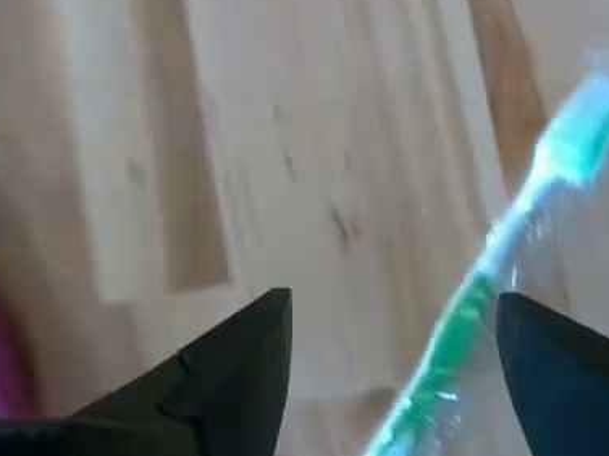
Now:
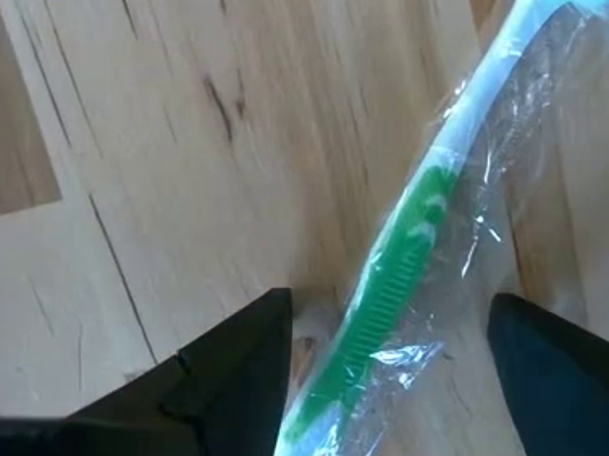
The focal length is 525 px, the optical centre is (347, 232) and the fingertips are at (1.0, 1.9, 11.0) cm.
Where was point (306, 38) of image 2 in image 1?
[398, 189]
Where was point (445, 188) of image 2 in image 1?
[486, 286]
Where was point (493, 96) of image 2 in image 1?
[517, 233]
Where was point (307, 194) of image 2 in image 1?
[394, 286]
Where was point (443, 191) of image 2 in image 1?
[485, 288]
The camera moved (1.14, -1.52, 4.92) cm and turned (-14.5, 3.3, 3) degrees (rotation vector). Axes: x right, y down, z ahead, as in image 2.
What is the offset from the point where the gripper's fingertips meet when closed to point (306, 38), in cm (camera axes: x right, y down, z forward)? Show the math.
Same point in image 1: (398, 189)
Lens distortion: small
Corrected for the turn = (398, 189) rotated by (14.5, -3.3, -3) degrees = (363, 48)
Parallax in x = 363 - 306 = 57 px
Pixels from centre = 363 - 347 = 16 px
Depth = (focal length × move right - pixels from centre × move ahead) / parallax = (525 × 1.14 - 16 × 4.92) / 57 = (598.5 - 78.72) / 57 = 519.78 / 57 = 9.1 cm
Right of the camera = (x - centre x) × depth / focal length = (306 - 347) × 9.1 / 525 = -0.7 cm
Down from the camera = (y - centre y) × depth / focal length = (38 - 232) × 9.1 / 525 = -3.4 cm
Offset = (right, down, depth) - fingertips = (-0.7, -3.4, 9.1) - (1.0, 1.9, 11.0) = (-1.7, -5.3, -1.9) cm
Would the fingertips close on that exact spot? no
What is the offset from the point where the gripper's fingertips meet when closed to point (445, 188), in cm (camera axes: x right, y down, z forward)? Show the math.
Same point in image 1: (486, 286)
Lens distortion: small
Corrected for the turn = (486, 286) rotated by (14.5, -3.3, -3) degrees = (454, 146)
Parallax in y = 146 - 188 = -42 px
Pixels from centre = 146 - 232 = -86 px
Depth = (focal length × move down - pixels from centre × move ahead) / parallax = (525 × (-1.52) - (-86) × 4.92) / (-42) = (-798 - (-423.12)) / (-42) = -374.88 / (-42) = 8.9 cm
Right of the camera = (x - centre x) × depth / focal length = (445 - 347) × 8.9 / 525 = 1.7 cm
Down from the camera = (y - centre y) × depth / focal length = (188 - 232) × 8.9 / 525 = -0.7 cm
Offset = (right, down, depth) - fingertips = (1.7, -0.7, 8.9) - (1.0, 1.9, 11.0) = (0.7, -2.6, -2.1) cm
Would the fingertips close on that exact spot? no
